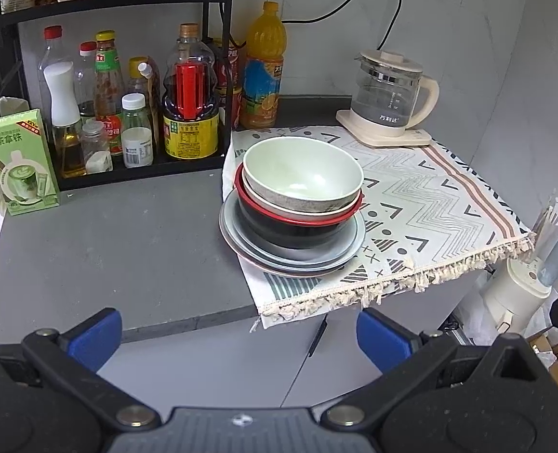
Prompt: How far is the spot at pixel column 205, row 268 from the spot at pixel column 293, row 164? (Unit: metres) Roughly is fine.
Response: 0.19 m

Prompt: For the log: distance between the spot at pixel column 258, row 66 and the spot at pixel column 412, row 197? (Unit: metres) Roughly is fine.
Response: 0.39 m

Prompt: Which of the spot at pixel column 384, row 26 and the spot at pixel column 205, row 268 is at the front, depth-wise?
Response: The spot at pixel column 205, row 268

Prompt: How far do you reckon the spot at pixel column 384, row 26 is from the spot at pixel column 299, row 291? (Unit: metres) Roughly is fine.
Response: 0.73 m

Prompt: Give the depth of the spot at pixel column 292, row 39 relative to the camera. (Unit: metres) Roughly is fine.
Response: 0.73 m

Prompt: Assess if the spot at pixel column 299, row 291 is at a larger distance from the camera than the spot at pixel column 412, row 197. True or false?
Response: False

